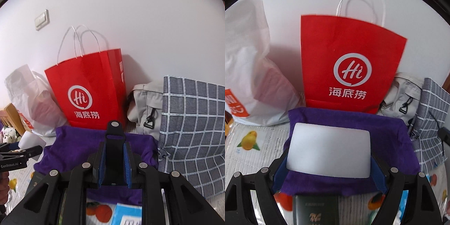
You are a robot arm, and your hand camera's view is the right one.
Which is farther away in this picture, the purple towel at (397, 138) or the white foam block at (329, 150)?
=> purple towel
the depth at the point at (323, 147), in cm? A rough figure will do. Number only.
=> 9
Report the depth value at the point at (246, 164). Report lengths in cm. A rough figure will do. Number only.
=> 17
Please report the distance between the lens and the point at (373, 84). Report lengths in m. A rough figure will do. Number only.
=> 0.25
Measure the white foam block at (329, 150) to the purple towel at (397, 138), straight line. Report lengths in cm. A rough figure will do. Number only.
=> 29
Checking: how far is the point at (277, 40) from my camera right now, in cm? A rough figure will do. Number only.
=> 23
